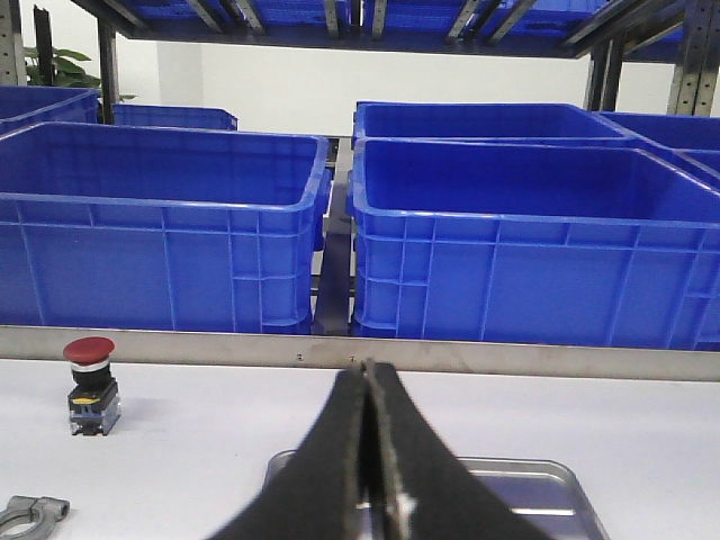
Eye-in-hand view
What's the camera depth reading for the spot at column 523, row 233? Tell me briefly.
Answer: The depth is 21.2 inches.
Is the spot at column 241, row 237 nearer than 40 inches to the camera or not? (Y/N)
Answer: Y
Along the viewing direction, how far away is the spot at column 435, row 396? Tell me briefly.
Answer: The spot at column 435, row 396 sits about 21.5 inches away.
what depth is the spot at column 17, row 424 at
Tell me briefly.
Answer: Approximately 18.9 inches.
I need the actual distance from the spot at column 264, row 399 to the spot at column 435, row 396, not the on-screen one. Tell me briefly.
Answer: Around 6.6 inches.
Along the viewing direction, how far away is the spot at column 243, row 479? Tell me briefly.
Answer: The camera is 16.7 inches from the spot at column 243, row 479.
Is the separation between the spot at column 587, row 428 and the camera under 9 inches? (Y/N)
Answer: N
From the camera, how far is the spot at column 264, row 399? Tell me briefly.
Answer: 20.9 inches or so.
